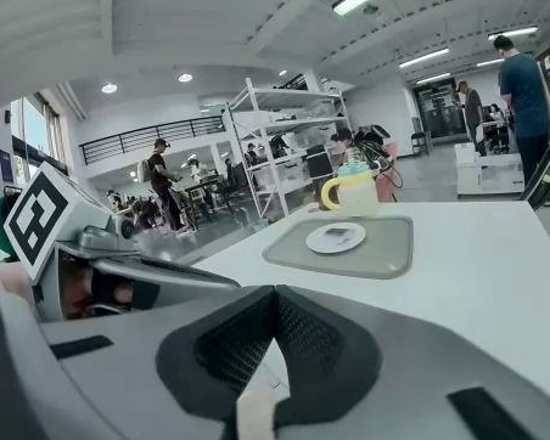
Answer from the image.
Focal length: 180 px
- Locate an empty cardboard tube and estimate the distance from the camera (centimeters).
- not in view
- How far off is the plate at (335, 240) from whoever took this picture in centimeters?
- about 44 cm
